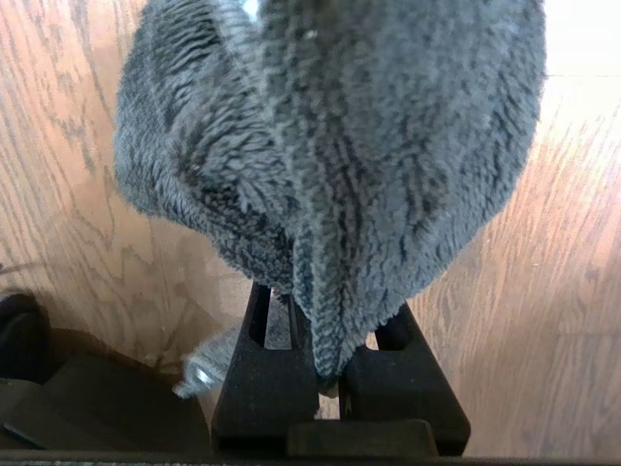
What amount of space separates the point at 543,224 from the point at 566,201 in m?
0.034

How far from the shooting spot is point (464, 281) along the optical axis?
19.81 inches

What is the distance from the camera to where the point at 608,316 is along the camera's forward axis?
553 mm

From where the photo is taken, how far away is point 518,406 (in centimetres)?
60.8

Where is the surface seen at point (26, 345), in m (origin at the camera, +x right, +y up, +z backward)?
(-0.327, -0.131, -0.456)

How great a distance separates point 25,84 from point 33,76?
0.042 ft

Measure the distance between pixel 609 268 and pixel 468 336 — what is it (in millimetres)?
184

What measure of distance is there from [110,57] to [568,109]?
0.452m

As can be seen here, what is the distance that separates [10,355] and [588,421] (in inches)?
30.56

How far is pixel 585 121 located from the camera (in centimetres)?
43.3

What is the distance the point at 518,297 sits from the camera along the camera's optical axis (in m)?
0.521

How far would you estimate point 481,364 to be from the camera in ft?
1.846

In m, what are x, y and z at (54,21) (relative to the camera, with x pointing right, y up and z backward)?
(-0.239, 0.199, -0.372)

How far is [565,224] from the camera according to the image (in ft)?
1.591

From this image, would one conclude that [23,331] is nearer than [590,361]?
Yes

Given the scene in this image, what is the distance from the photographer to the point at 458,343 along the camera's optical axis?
54.3cm

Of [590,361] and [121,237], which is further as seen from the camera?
[590,361]

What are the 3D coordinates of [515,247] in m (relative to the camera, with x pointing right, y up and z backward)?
(0.234, -0.017, -0.489)

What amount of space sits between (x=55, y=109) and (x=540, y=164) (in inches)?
19.77

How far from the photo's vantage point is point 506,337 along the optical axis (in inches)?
21.53
